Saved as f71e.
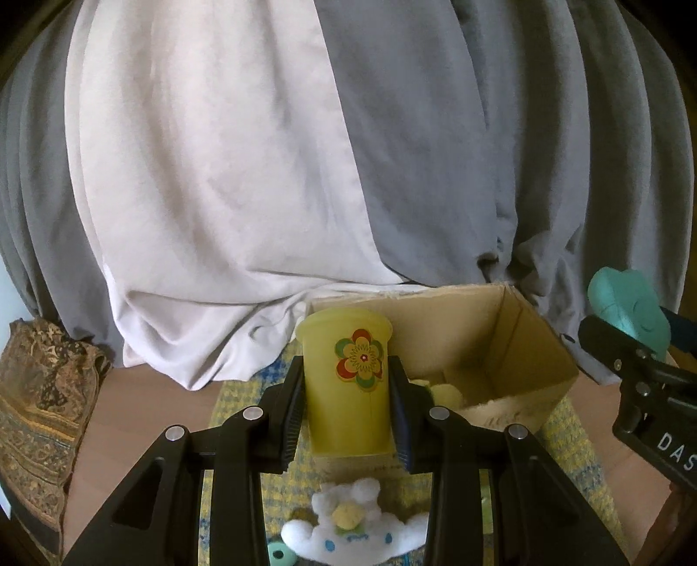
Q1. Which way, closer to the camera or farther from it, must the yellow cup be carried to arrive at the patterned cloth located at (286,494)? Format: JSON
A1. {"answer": "farther"}

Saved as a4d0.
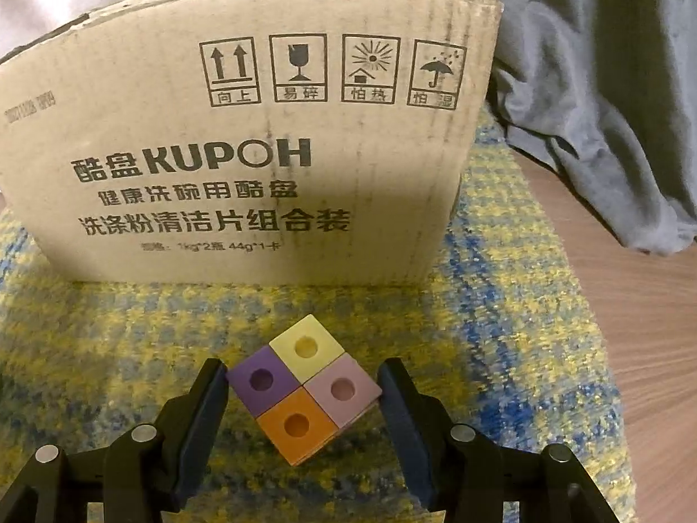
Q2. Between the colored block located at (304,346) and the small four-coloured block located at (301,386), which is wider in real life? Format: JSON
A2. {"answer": "small four-coloured block"}

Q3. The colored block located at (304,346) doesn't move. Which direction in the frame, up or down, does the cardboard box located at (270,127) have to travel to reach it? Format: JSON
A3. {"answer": "down"}

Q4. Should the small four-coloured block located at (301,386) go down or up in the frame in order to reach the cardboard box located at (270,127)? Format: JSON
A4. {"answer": "up"}

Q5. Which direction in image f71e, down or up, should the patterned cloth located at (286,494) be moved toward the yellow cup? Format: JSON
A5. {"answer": "up"}

